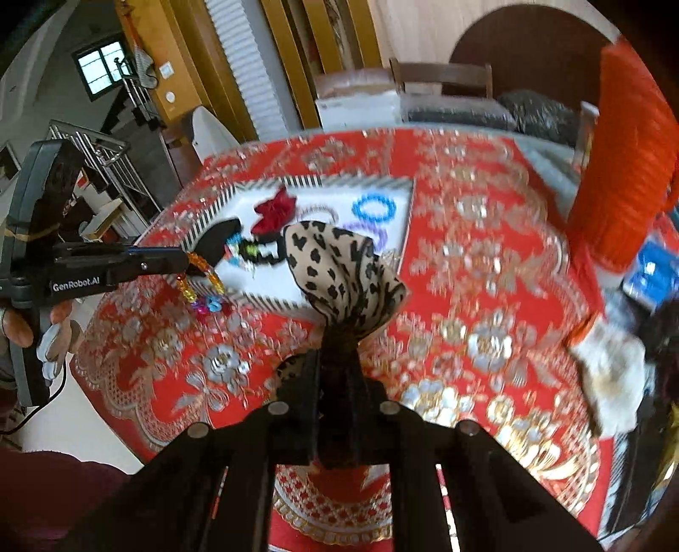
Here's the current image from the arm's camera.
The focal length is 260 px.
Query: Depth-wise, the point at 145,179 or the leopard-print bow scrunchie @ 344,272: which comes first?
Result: The leopard-print bow scrunchie @ 344,272.
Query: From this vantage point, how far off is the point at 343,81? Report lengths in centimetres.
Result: 81.1 cm.
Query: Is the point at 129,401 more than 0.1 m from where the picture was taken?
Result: Yes.
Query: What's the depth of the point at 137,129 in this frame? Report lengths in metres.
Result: 2.274 m.
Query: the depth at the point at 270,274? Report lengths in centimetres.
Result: 31.9 cm.
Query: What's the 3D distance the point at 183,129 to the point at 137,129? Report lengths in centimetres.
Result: 256.5 cm.
